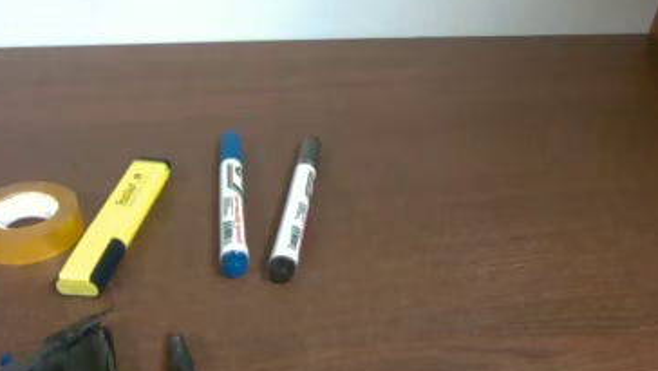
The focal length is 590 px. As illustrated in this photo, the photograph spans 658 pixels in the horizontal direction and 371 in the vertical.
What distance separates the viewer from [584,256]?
0.37 m

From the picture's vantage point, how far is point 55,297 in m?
0.34

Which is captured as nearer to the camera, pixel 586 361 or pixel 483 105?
pixel 586 361

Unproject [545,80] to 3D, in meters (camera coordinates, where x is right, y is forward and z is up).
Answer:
(0.221, 0.572, 0.107)

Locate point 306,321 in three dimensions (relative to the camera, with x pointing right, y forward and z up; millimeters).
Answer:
(-11, 325, -72)

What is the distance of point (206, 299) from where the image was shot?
1.104ft

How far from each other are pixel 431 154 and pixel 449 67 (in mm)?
166

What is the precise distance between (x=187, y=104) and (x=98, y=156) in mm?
92

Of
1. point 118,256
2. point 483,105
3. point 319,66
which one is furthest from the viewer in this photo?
point 319,66

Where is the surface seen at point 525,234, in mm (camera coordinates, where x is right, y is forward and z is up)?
(132, 383, -33)

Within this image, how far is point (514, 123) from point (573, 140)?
0.174 feet

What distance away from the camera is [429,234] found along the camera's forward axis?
38.2 centimetres

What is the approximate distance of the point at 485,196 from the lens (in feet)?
1.36

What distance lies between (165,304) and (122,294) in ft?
0.08

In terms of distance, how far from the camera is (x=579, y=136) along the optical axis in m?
0.49

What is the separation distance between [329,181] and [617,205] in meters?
0.21

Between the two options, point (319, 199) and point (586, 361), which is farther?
point (319, 199)

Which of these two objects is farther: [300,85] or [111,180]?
[300,85]

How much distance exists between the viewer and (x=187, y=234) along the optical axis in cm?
37.8

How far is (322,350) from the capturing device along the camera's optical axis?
12.20 inches

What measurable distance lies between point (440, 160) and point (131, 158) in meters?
0.23

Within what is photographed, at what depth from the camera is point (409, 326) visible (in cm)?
32.2

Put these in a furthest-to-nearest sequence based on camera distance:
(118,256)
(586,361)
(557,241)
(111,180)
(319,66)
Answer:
1. (319,66)
2. (111,180)
3. (557,241)
4. (118,256)
5. (586,361)
